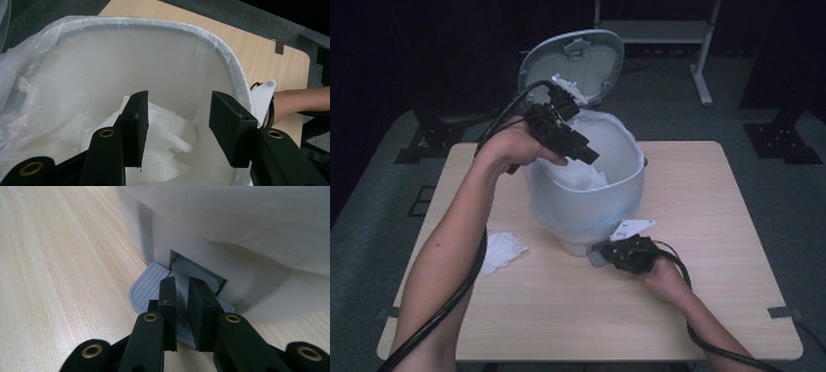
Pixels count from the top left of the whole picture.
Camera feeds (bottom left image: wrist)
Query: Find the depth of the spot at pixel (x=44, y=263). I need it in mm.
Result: 135 mm.
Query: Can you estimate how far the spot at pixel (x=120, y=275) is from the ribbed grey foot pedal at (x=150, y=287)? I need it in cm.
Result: 4.5 cm.
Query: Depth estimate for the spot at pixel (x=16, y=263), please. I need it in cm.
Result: 13.4 cm.
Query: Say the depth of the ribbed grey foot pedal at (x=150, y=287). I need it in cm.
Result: 9.8 cm.
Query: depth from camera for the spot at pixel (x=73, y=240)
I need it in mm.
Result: 149 mm.
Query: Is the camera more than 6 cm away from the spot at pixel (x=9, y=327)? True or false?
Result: True.
